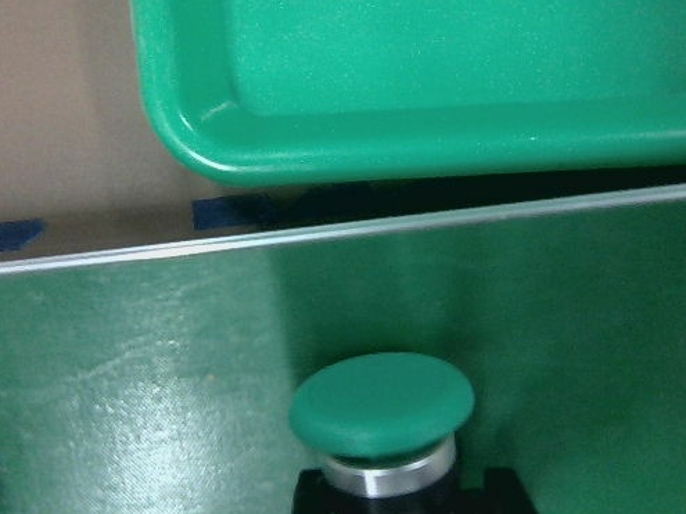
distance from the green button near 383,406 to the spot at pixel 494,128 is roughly 4 in
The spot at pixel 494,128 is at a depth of 7 in.
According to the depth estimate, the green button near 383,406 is 5 in from the camera.
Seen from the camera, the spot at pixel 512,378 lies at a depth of 6 in.
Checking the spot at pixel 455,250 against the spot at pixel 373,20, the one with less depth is the spot at pixel 455,250.
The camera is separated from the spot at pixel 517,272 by 6 in.
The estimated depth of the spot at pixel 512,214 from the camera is 6 in.
